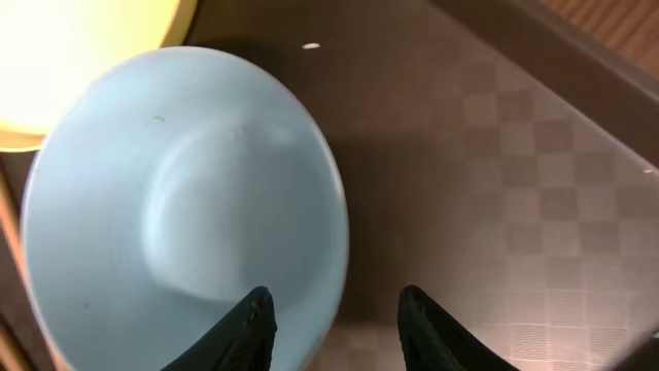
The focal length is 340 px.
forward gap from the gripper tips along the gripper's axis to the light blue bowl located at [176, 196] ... 4.6 centimetres
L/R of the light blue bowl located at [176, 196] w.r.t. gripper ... left
